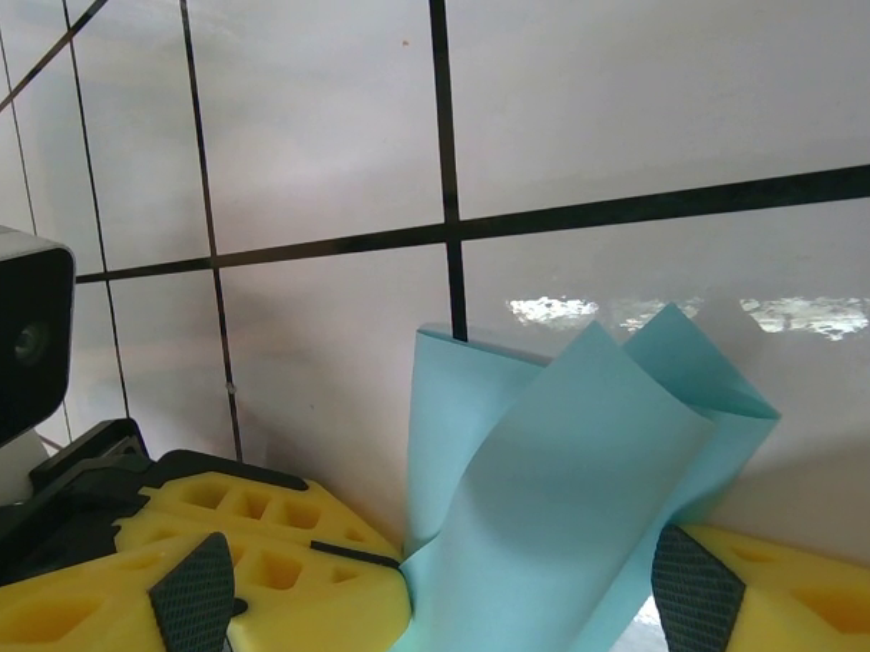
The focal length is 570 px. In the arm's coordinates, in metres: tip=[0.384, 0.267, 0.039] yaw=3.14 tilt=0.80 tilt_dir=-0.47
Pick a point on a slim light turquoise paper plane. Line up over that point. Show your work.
Slim light turquoise paper plane: at (551, 472)
Going straight down, the gripper lands at: (531, 509)
Error right in the image: about 0.013 m
Error up in the image: about 0.015 m
Image right, in the arm's axes = (cos(yaw), sin(yaw)) = (cos(3.14), sin(3.14)) = (-1.000, 0.002)
Image up, in the arm's axes = (-sin(yaw), cos(yaw)) = (-0.002, -1.000)
Move = error right * image right + error up * image up = 0.013 * (-1.000, 0.002) + 0.015 * (-0.002, -1.000) = (-0.013, -0.015) m
New position = tip + move = (0.384, 0.267) + (-0.013, -0.015) = (0.371, 0.252) m
Length of the move = sqrt((-0.013)^2 + (-0.015)^2) = 0.01985 m
Lined up before moving (within 0.02 m)? 0.01985 < 0.02, so yes
